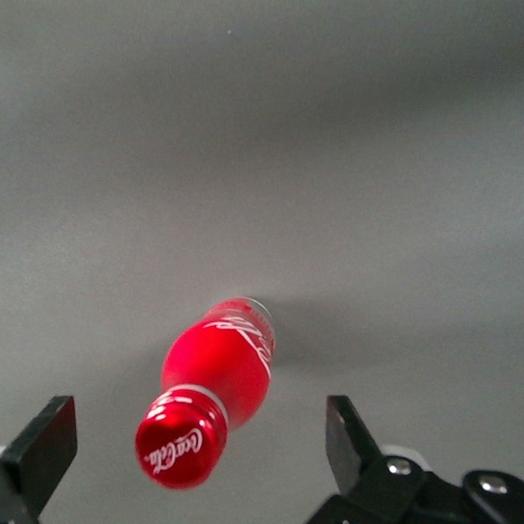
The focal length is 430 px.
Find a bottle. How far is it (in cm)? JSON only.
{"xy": [216, 366], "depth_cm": 17.9}
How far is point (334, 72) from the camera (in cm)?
31.6
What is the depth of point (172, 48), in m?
0.329
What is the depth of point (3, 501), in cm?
7.9
